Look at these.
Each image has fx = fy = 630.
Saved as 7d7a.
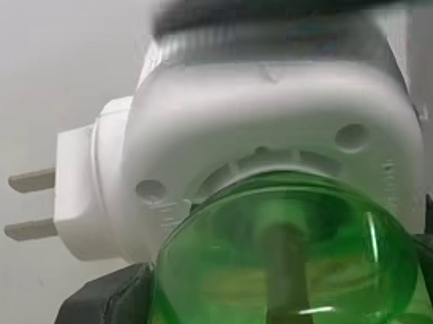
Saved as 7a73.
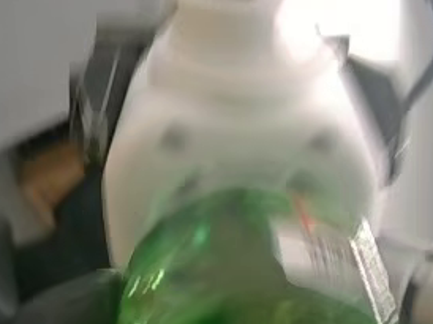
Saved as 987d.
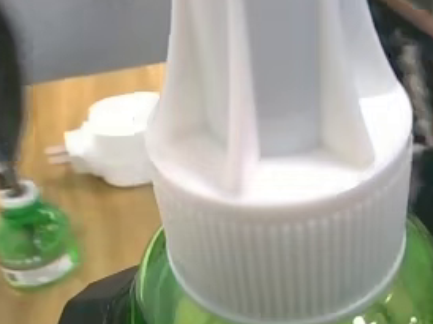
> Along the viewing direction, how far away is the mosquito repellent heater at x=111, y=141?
Approximately 37.9 cm
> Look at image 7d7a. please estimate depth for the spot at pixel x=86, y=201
Approximately 11.8 cm
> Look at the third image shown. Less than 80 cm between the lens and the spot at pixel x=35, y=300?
Yes
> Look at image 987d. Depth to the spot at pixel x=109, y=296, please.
Approximately 7.8 cm
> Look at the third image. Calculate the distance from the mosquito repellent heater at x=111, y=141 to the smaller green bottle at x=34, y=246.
Approximately 9.0 cm
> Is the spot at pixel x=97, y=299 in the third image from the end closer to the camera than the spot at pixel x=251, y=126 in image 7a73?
Yes
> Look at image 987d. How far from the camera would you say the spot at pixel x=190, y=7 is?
Approximately 6.2 cm
